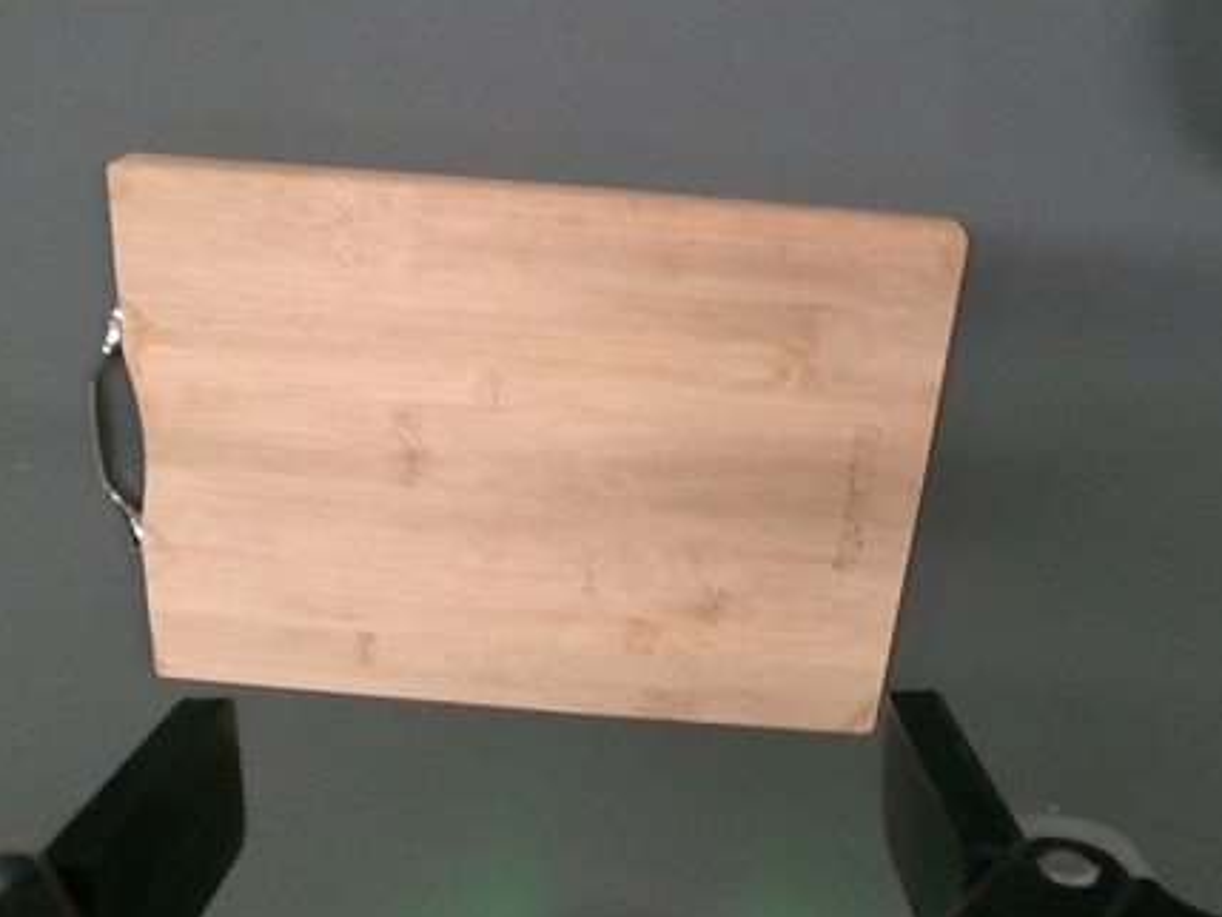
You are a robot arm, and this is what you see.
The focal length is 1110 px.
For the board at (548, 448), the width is 32.6 centimetres.
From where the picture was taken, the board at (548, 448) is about 45.8 centimetres away.
